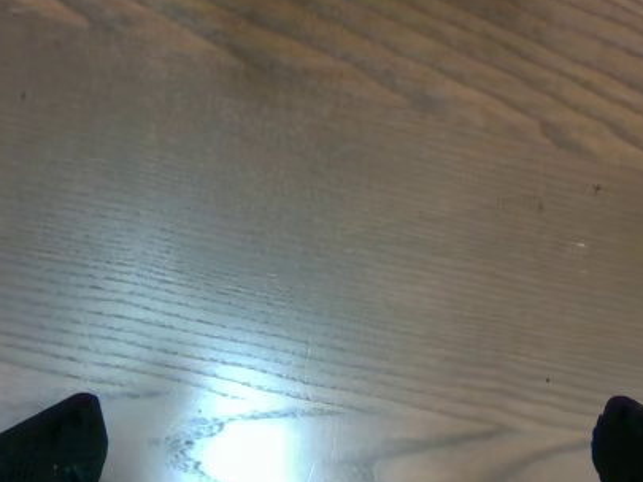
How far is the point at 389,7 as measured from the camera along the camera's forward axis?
0.862 feet

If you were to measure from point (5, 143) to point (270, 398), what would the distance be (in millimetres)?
190

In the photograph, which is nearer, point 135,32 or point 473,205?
point 135,32

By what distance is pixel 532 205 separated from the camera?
11.78 inches

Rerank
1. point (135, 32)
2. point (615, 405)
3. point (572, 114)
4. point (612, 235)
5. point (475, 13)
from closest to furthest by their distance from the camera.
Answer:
point (615, 405) < point (135, 32) < point (475, 13) < point (572, 114) < point (612, 235)

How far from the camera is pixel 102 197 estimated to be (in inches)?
10.32

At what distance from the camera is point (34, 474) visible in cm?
7.9

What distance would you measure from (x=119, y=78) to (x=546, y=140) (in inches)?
9.12

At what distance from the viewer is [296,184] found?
10.85 inches

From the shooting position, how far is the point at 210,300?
0.927 feet

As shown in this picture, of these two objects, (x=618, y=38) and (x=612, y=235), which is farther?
(x=612, y=235)

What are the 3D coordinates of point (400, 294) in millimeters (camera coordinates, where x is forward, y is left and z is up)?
(299, -47, -31)

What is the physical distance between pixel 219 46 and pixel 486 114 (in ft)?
0.481

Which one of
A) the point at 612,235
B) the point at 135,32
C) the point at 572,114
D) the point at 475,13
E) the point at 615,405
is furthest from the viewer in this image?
the point at 612,235

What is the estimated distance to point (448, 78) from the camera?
0.903 feet

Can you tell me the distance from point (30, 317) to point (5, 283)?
0.021 m

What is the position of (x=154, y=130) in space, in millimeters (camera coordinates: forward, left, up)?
(259, 82, 55)

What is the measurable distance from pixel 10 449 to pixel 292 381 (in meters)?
0.235

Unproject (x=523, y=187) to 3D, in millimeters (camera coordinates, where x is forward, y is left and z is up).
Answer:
(296, -118, 31)

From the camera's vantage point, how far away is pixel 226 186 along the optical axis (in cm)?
27.0

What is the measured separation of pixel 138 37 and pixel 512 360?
0.280 meters

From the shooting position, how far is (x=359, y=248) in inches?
11.38

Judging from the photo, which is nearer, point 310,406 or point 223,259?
point 223,259
